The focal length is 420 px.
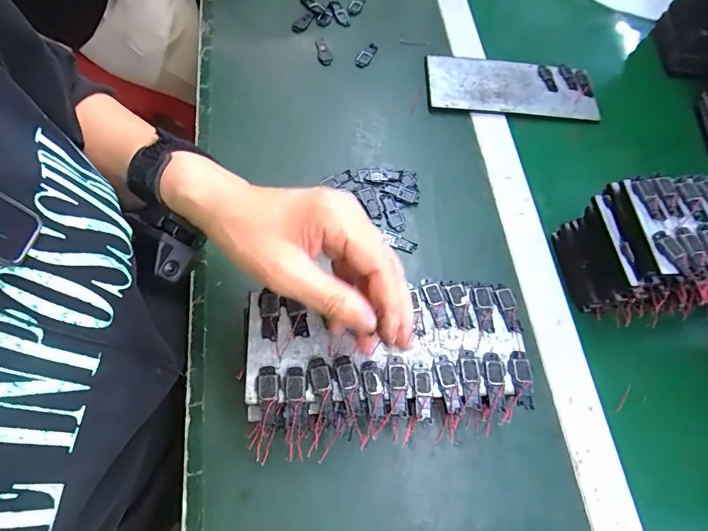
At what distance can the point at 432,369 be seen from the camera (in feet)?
0.964

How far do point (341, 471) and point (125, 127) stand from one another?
30.6 cm

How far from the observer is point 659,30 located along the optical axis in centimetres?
52.6

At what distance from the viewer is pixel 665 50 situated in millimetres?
506

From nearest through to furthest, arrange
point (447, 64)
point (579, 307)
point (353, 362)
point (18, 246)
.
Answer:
point (18, 246) < point (353, 362) < point (579, 307) < point (447, 64)

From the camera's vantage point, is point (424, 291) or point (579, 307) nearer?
point (424, 291)

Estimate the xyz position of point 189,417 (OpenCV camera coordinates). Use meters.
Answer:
(-0.127, 0.118, 0.324)

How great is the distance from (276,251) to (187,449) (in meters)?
0.192

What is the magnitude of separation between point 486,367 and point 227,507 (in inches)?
8.38

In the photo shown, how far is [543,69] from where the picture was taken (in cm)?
49.4

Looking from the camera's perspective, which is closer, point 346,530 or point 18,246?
point 18,246

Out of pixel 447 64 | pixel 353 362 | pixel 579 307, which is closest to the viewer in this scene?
pixel 353 362

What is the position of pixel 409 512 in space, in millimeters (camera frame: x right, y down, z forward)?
(42, 186, 313)

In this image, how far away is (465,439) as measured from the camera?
0.330 meters

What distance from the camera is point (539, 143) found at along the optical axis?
64.2 cm

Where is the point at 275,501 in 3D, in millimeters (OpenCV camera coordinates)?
(-58, 175, 309)

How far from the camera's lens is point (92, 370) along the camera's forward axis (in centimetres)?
21.9

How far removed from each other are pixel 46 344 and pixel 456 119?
1.379 feet

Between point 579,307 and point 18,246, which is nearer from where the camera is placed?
point 18,246

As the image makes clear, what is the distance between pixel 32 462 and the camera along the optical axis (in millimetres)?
186

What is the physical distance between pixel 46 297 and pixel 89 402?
0.192 ft

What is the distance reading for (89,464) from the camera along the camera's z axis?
21.2 centimetres

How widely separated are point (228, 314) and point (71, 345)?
0.517 feet
